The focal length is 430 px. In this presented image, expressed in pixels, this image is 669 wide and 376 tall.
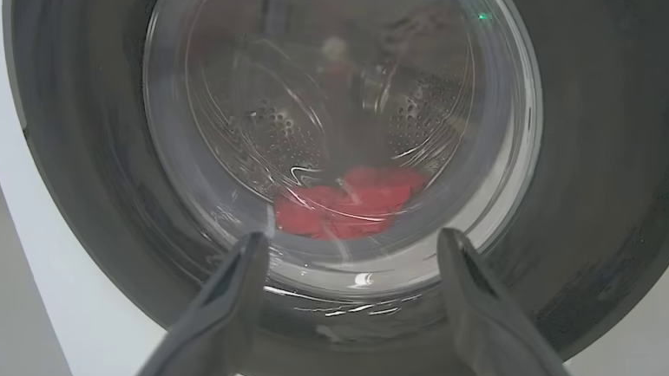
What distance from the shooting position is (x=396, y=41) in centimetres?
37.4

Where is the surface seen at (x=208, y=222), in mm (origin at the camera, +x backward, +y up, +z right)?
(-424, -35, -122)

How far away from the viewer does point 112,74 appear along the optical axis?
34.9 cm

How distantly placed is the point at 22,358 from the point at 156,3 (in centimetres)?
71.2

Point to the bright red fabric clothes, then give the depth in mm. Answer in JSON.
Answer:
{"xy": [350, 199], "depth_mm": 455}

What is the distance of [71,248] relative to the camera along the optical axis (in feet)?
1.411

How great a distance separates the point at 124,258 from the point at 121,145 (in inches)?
4.11

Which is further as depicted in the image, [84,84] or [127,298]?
[127,298]

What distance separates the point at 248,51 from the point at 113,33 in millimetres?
105

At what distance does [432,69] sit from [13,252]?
1083 mm

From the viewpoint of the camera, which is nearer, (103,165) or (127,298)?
(103,165)

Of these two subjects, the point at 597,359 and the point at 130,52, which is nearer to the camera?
the point at 130,52

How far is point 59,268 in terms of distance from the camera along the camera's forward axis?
442 mm

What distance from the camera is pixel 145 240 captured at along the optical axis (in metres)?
0.396

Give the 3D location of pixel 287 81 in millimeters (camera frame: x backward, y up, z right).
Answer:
(-400, 99, -43)

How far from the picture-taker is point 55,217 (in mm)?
414

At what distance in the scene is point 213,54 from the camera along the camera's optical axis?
0.380m

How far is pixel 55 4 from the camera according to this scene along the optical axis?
1.015ft
